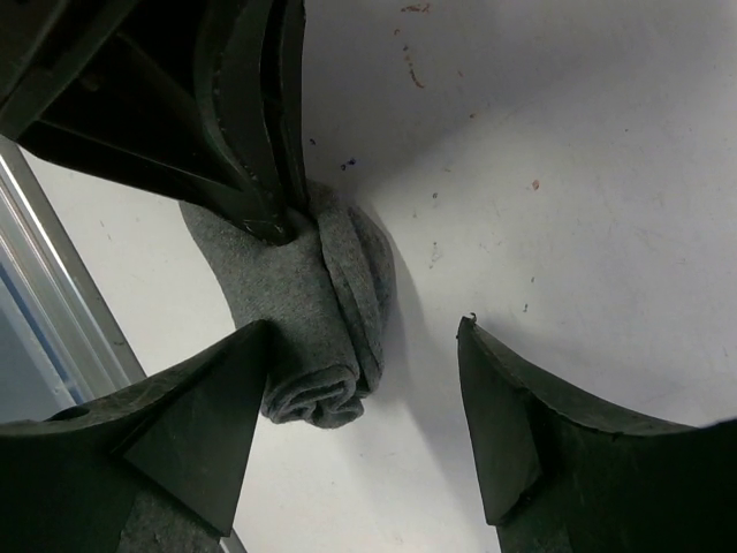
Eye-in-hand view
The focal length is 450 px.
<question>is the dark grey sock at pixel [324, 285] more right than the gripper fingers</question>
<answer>no</answer>
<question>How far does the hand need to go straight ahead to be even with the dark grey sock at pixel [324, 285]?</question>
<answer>0.012 meters</answer>
